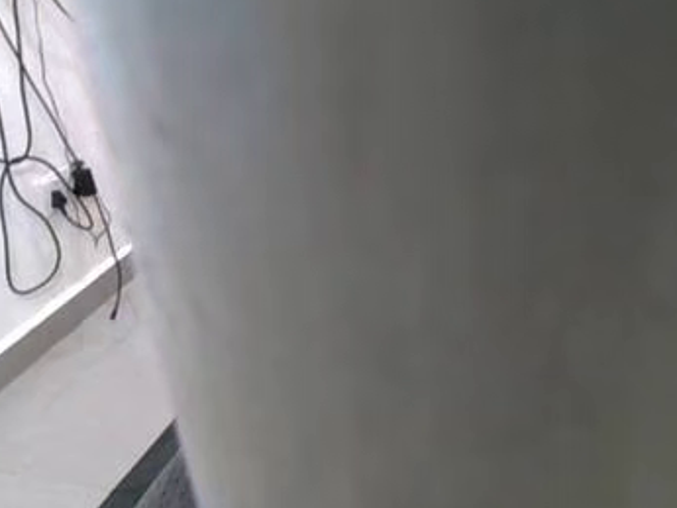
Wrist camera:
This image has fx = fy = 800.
The point at <577, 181> sits 4.3 centimeters from the camera.
The point at <373, 87> has a depth from the camera of 4.4 centimeters.
In camera coordinates, the point at <520, 269> has a depth of 4.6 centimeters.
From the point at <409, 308> to the point at <520, 269> it is 0.7 centimeters.
The point at <167, 483> is more remote from the camera than the point at <505, 77> by 3.8 centimeters.
The real-world distance between the point at <167, 483> and the point at <572, 255> is approximately 5.1 centimeters.
The point at <373, 87> and the point at <577, 181> are 1.2 centimeters apart.
Along the camera's viewing axis, the point at <409, 308> is 4.8 centimeters out.
